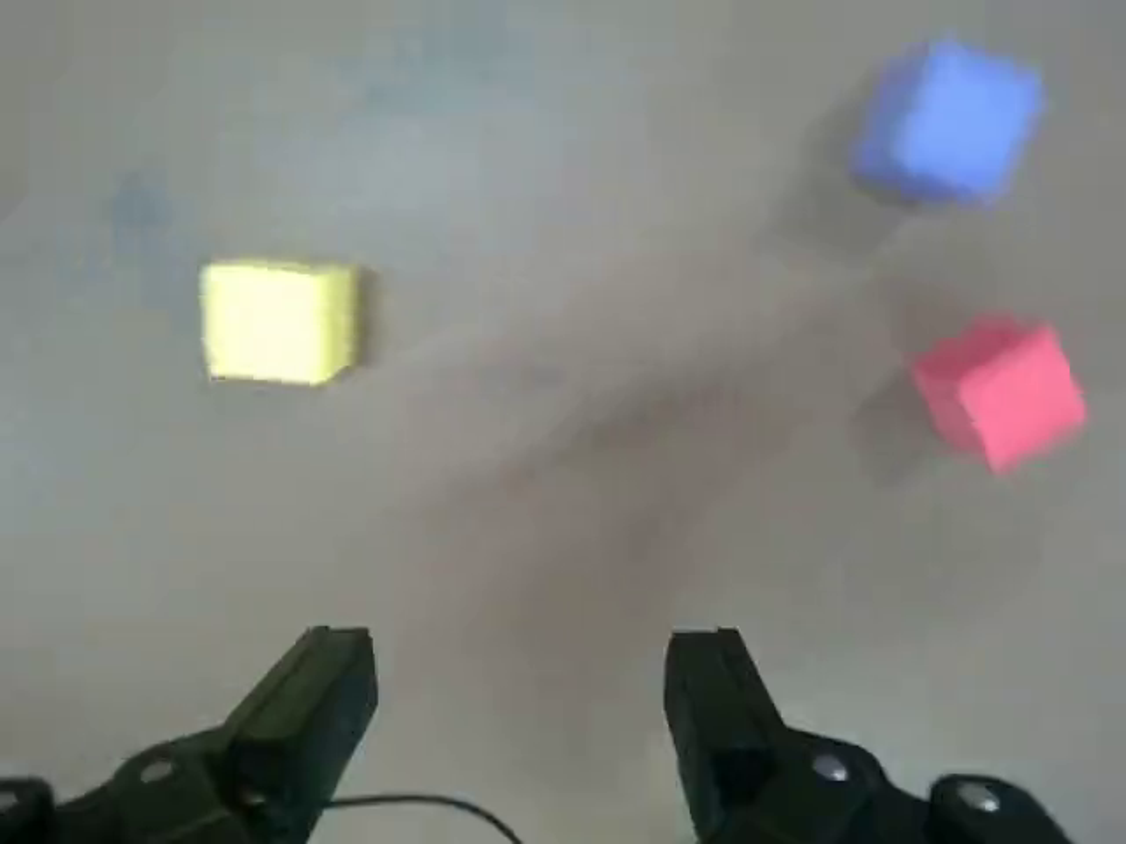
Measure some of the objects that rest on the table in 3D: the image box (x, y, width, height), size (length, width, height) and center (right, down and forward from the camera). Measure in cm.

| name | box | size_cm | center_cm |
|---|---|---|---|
| blue cube | [852, 40, 193, 162] | [6.8, 6.7, 6.3] | [20.6, -16.0, 37.4] |
| yellow cube | [201, 262, 158, 123] | [7.2, 6.5, 5.8] | [-16.1, -6.2, 40.0] |
| red cube | [911, 315, 175, 158] | [7.0, 6.8, 6.1] | [26.4, -2.0, 41.8] |

